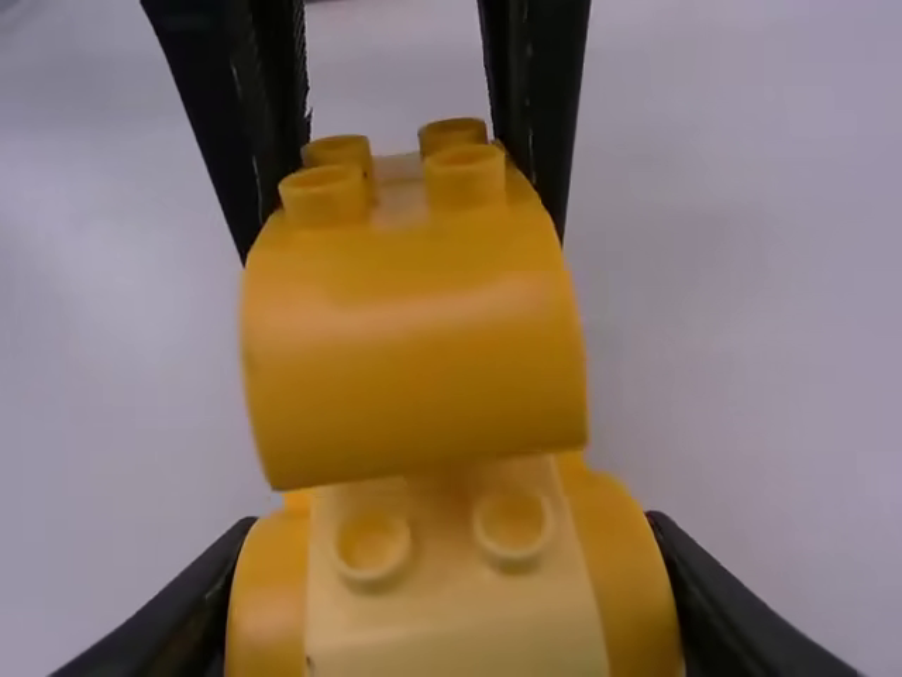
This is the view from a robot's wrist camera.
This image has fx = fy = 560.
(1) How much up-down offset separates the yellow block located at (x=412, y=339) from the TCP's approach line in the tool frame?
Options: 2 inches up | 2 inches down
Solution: 2 inches up
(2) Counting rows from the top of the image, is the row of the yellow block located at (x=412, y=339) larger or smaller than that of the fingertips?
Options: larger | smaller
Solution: smaller
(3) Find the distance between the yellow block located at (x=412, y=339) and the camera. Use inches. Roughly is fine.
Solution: 2 inches
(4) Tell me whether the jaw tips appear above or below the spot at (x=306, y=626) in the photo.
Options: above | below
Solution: above
